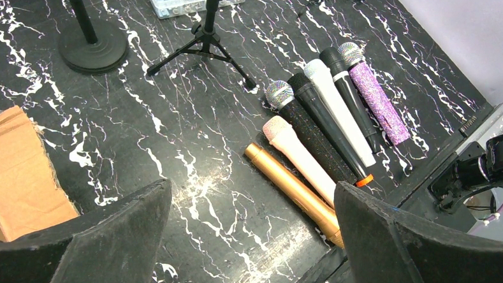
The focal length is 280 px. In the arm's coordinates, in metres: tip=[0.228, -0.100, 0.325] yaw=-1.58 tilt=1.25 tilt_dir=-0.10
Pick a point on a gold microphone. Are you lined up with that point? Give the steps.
Gold microphone: pixel (292, 191)
Where the gripper would land if it went straight down: (202, 230)
Error right in the picture ≈ 0.141 m
Error up in the picture ≈ 0.063 m
Picture right, in the arm's axes = (cos(yaw), sin(yaw)) = (cos(-1.58), sin(-1.58)) = (-0.009, -1.000)
Picture up, in the arm's axes = (-sin(yaw), cos(yaw)) = (1.000, -0.009)
Move = error right · picture right + error up · picture up = 0.141 · (-0.009, -1.000) + 0.063 · (1.000, -0.009) = (0.062, -0.142) m
New position = tip + move = (0.228, -0.100) + (0.062, -0.142) = (0.290, -0.242) m
Distance to move = √(0.062² + (-0.142)²) = 0.155 m
Lined up (within 0.02 m)? 0.155 ≥ 0.02, so no
